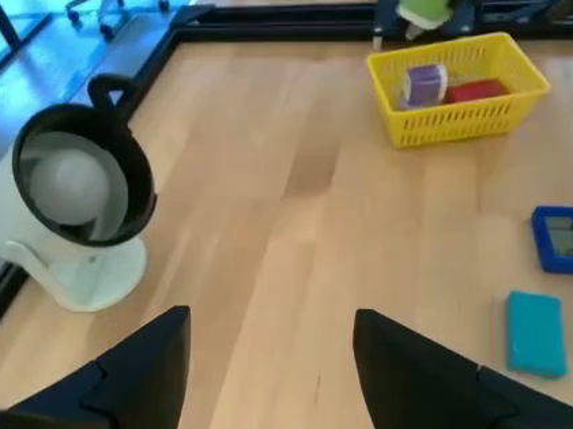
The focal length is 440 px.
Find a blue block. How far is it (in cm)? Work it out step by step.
Location: (535, 334)
Endpoints: (536, 294), (536, 375)
Apparent span = 375 − 294 = 81 px
Real span ≈ 6.3 cm
Depth = focal length × real span ÷ apparent span = 440 × 6.3 ÷ 81 = 34.2 cm
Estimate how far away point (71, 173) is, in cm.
32.9
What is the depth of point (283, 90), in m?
0.585
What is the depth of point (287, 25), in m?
0.659
